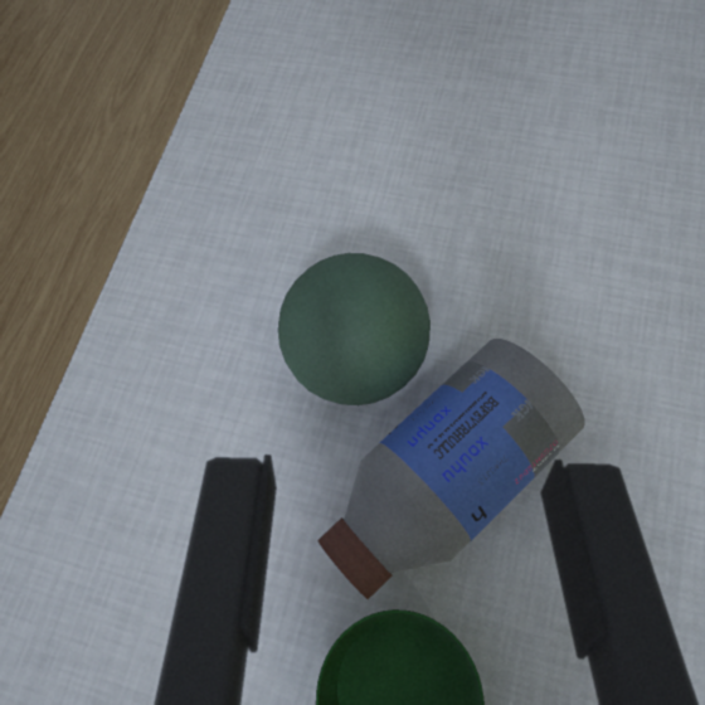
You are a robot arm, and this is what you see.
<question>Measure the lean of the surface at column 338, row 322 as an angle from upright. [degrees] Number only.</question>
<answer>70</answer>
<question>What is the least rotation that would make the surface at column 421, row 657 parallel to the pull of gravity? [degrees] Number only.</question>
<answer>90</answer>
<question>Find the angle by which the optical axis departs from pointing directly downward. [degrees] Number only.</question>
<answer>21</answer>
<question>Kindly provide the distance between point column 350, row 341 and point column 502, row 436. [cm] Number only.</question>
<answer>6.7</answer>
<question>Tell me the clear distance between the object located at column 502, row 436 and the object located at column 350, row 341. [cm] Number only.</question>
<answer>1.0</answer>
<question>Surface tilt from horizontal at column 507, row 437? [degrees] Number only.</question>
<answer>20</answer>
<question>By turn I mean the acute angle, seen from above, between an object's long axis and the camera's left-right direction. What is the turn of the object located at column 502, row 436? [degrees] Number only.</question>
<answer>42</answer>
